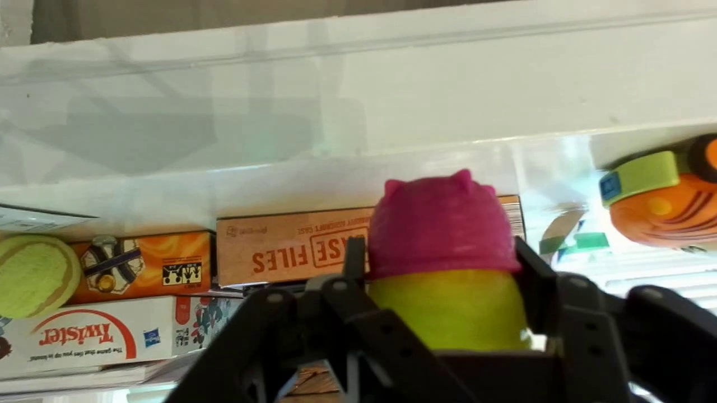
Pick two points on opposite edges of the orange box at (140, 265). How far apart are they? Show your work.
Actual size ≈ 5.1 cm
Opposite edges: (138, 237), (143, 296)
Size in pixels = √((143 - 138)² + (296 - 237)²) = 59 px
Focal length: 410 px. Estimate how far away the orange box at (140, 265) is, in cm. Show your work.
Depth = focal length × actual size / size in pixels = 410 × 5.1 / 59 = 35.4 cm
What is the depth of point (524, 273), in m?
0.143
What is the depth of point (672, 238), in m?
0.272
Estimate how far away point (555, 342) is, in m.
0.101
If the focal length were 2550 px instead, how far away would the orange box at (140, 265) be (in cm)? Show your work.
Depth = focal length × actual size / size in pixels = 2550 × 5.1 / 59 = 220.4 cm
